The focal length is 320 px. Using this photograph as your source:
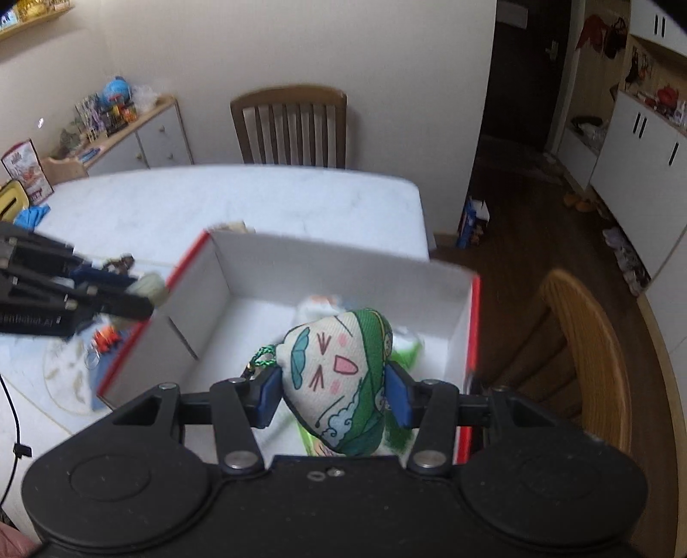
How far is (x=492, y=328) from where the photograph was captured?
4.100 feet

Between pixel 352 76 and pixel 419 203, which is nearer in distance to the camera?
pixel 419 203

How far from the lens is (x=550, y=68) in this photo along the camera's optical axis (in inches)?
68.58

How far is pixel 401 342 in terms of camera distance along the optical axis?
254 millimetres

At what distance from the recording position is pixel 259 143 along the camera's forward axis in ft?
3.919

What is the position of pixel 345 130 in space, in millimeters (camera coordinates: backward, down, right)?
(-1090, -612, 29)

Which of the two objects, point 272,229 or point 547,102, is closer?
point 272,229

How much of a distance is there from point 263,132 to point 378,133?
1.548 feet

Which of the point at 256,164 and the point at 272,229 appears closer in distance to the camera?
the point at 272,229

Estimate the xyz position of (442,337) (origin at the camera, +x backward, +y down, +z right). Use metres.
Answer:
(-0.346, 0.049, 0.118)

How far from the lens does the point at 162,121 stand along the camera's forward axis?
42.12 inches

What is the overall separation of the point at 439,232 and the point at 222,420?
62.12 inches

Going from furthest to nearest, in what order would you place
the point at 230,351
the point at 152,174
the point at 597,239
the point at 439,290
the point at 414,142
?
the point at 597,239
the point at 414,142
the point at 152,174
the point at 230,351
the point at 439,290

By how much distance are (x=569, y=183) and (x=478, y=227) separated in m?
1.482

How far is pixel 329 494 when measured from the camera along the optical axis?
48 mm

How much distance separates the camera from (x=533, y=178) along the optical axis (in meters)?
2.064

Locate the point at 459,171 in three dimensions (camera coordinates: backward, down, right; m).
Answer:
(-1.241, -0.525, 0.524)

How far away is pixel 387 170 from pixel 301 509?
139.7 cm

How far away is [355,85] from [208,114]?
0.658m

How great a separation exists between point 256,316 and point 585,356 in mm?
441

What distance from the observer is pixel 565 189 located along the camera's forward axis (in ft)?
6.561

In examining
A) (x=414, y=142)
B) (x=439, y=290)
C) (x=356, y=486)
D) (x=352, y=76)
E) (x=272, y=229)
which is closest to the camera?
(x=356, y=486)

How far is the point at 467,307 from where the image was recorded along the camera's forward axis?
0.280 m
